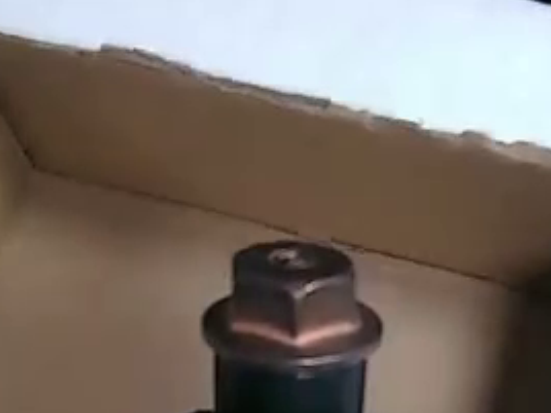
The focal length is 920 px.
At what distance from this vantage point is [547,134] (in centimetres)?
24.5

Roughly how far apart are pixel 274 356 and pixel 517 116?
0.156 m

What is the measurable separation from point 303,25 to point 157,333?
0.101 m

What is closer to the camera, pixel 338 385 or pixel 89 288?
pixel 338 385

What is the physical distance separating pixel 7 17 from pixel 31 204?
6.4 centimetres

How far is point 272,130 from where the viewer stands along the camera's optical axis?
0.651 feet

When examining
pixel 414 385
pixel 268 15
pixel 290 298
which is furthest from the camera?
pixel 268 15

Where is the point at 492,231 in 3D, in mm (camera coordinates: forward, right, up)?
(205, 48, -5)

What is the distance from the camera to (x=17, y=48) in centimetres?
20.1

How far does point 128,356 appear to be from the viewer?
212mm

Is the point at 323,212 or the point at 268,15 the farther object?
the point at 268,15

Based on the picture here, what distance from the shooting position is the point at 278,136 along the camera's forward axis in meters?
0.200

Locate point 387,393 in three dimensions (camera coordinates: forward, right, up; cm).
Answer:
(20.6, 2.5, -4.2)

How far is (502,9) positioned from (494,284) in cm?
8.7

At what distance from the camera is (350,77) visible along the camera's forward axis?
256 mm

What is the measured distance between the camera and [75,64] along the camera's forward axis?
199 millimetres

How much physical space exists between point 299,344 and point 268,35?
16.4 centimetres

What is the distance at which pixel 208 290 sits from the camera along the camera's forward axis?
220 millimetres

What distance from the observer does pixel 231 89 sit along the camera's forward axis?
7.54 inches

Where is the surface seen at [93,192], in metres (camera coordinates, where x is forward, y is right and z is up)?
(0.236, -0.045, 0.003)

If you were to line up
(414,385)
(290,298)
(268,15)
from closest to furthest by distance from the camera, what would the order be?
1. (290,298)
2. (414,385)
3. (268,15)

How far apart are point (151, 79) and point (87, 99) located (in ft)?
0.067

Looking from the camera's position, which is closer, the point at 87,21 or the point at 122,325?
the point at 122,325
